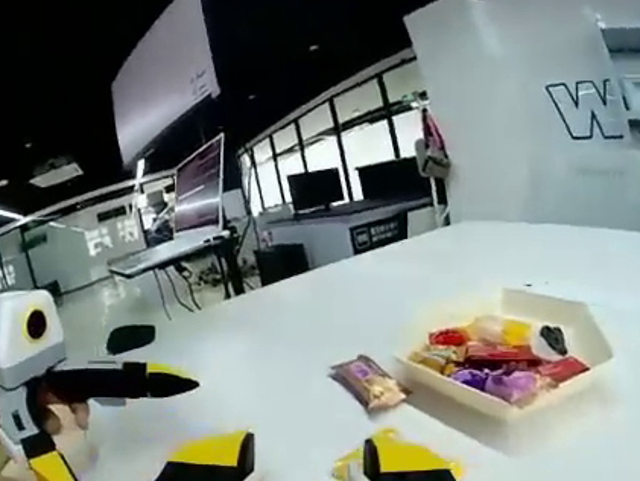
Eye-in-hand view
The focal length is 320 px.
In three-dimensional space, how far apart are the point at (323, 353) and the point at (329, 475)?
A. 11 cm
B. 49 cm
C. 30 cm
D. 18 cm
D
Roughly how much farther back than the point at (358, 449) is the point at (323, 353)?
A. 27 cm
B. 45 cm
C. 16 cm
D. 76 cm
C
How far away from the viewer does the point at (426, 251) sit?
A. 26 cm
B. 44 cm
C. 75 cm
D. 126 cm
C
